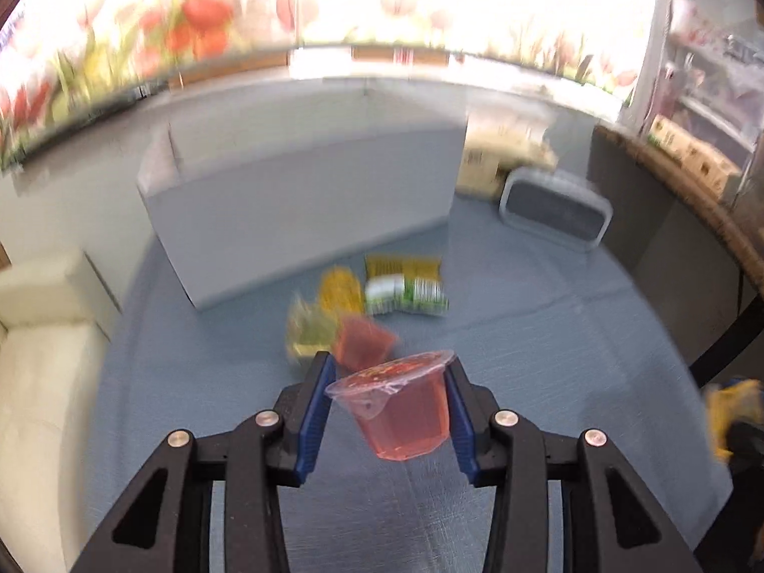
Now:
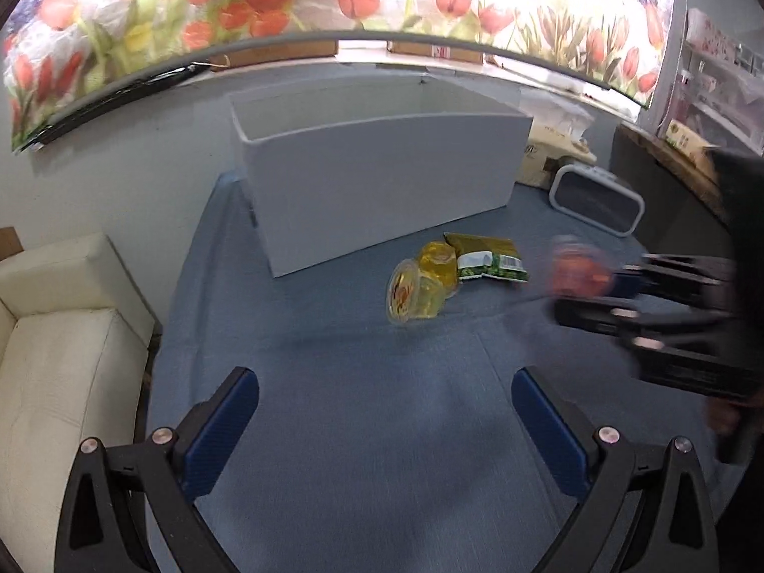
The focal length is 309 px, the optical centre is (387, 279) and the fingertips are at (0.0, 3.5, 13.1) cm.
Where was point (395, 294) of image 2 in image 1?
[289, 329]
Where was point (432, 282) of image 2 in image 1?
[328, 316]
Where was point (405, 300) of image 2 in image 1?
[291, 338]
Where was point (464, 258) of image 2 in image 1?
[371, 284]
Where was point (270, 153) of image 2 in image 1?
[171, 198]
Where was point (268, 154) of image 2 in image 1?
[169, 199]
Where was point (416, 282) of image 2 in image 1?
[306, 318]
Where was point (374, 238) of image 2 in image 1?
[293, 263]
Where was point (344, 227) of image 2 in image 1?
[252, 257]
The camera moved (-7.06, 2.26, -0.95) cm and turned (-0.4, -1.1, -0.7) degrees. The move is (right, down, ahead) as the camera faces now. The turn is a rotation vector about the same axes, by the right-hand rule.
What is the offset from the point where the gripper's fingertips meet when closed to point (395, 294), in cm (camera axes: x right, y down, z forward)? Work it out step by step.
In image 1: (289, 329)
Lens distortion: small
Without the rotation = (289, 329) rotated by (0.4, 1.1, 0.7) degrees = (295, 325)
Shift in x = 295 - 395 = -100 px
Pixels from centre = 295 - 387 = -92 px
Depth = (focal length * move right - pixels from centre * move ahead) / shift = (309 * (-7.06) - (-92) * (-0.95)) / (-100) = (-2181.54 - 87.4) / (-100) = -2268.94 / (-100) = 22.7 cm
Right of the camera = (x - centre x) * depth / focal length = (395 - 387) * 22.7 / 309 = 0.6 cm
Down from the camera = (y - centre y) * depth / focal length = (294 - 279) * 22.7 / 309 = 1.1 cm
Offset = (right, down, depth) - fingertips = (0.6, 1.1, 22.7) - (0.0, 3.5, 13.1) = (0.6, -2.4, 9.6) cm
Is that point where the fingertips would close? no
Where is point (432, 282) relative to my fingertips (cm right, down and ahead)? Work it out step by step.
In image 1: (328, 316)
Lens distortion: small
Without the rotation = (328, 316) rotated by (0.4, 1.1, 0.7) degrees = (334, 313)
Shift in x = 334 - 432 = -98 px
Pixels from centre = 334 - 387 = -53 px
Depth = (focal length * move right - pixels from centre * move ahead) / shift = (309 * (-7.06) - (-53) * (-0.95)) / (-98) = (-2181.54 - 50.35) / (-98) = -2231.89 / (-98) = 22.8 cm
Right of the camera = (x - centre x) * depth / focal length = (432 - 387) * 22.8 / 309 = 3.3 cm
Down from the camera = (y - centre y) * depth / focal length = (282 - 279) * 22.8 / 309 = 0.2 cm
Offset = (right, down, depth) - fingertips = (3.3, 0.2, 22.8) - (0.0, 3.5, 13.1) = (3.3, -3.3, 9.7) cm
Is that point where the fingertips would close? no
